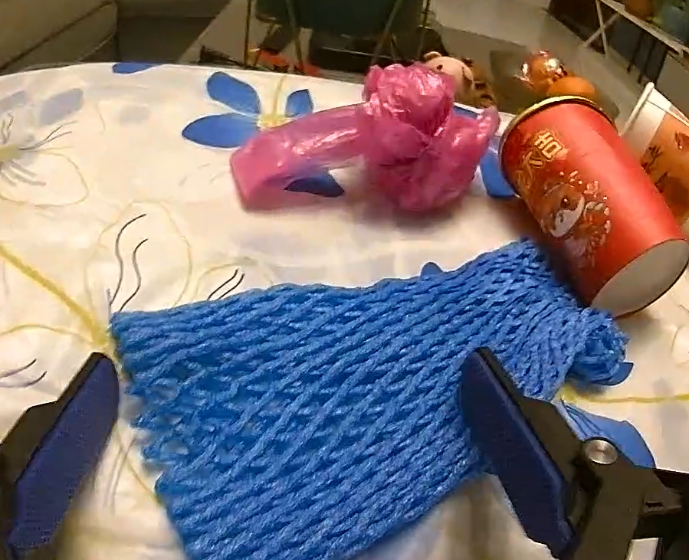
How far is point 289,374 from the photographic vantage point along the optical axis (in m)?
0.115

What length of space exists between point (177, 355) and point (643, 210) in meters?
0.170

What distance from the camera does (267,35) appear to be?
71.4 centimetres

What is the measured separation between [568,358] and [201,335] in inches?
4.40

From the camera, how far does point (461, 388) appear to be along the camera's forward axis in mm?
119

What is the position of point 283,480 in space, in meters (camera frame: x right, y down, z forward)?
(-0.013, 0.045, 0.097)

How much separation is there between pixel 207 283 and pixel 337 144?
0.078 m

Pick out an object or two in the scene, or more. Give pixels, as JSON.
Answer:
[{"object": "blue foam net", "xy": [335, 397]}]

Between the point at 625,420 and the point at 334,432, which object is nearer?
the point at 334,432

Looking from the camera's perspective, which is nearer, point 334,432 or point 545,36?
point 334,432

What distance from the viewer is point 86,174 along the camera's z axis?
163 mm

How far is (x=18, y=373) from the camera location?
101 millimetres

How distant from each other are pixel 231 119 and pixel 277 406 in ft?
0.547

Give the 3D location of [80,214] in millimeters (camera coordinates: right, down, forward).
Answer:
(-94, -22, 147)

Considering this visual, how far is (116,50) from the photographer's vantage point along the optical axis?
1.155 metres

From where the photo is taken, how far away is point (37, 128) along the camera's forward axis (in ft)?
0.583

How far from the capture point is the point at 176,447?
0.323 feet
